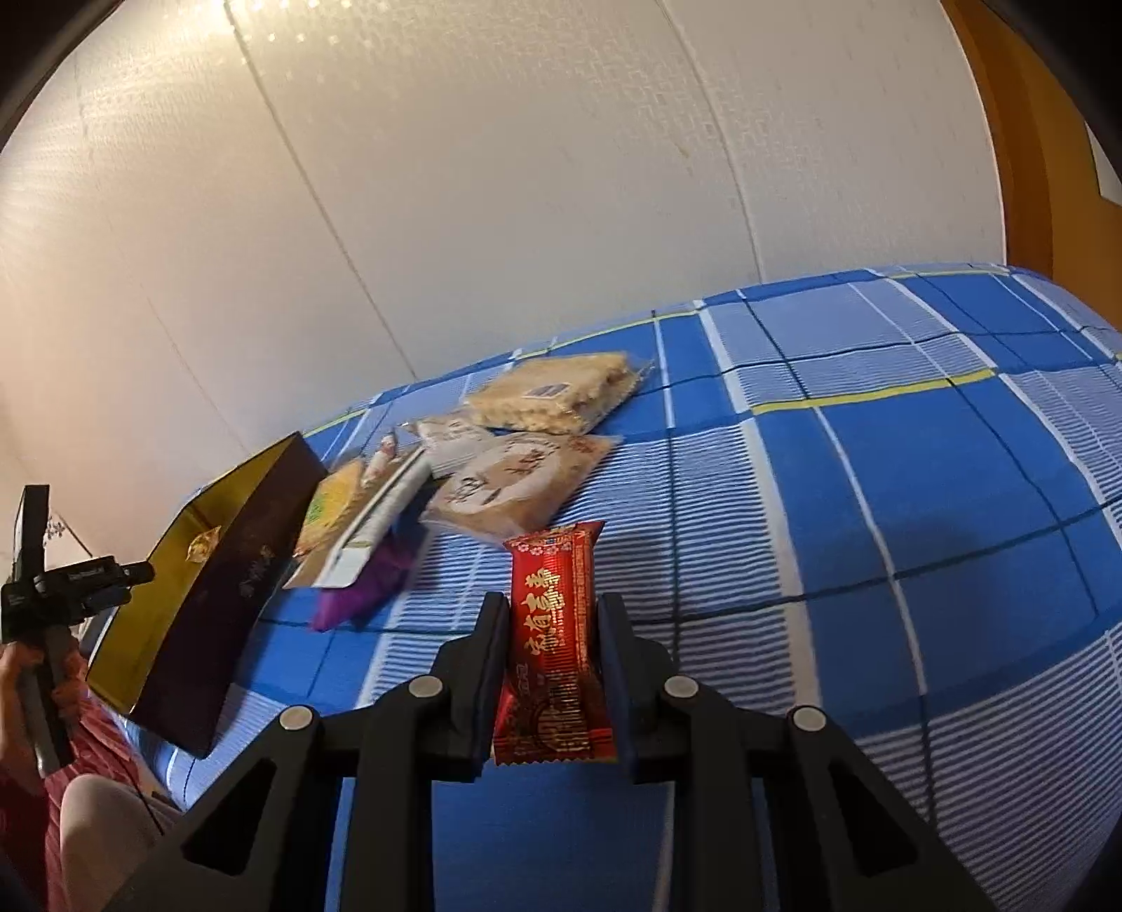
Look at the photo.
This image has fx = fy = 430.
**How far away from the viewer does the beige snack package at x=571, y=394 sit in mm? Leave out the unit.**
231

